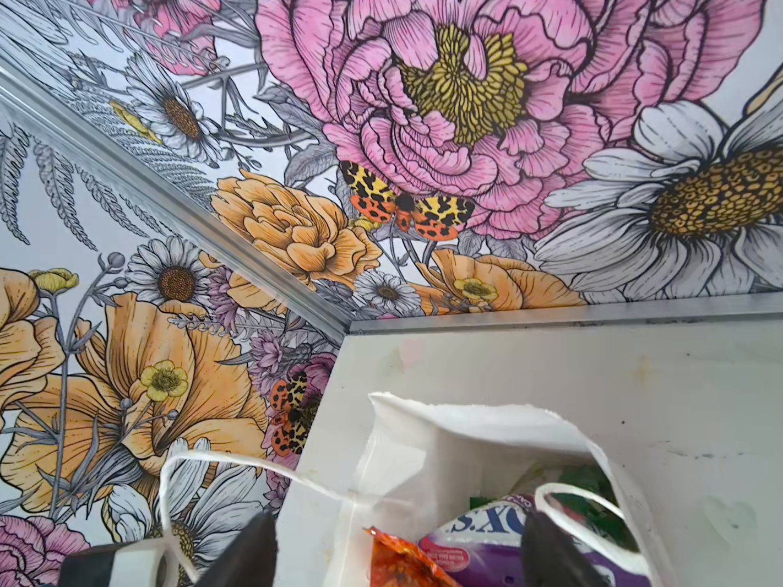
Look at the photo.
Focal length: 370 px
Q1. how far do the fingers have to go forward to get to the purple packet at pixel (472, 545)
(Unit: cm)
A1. Around 7.3 cm forward.

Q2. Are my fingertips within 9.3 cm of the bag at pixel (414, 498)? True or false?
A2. False.

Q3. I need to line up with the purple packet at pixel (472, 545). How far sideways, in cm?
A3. Maybe 4.5 cm to the right.

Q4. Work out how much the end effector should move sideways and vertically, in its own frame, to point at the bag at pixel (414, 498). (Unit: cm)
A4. It's 1.3 cm to the right and 12.2 cm down in the gripper's frame.

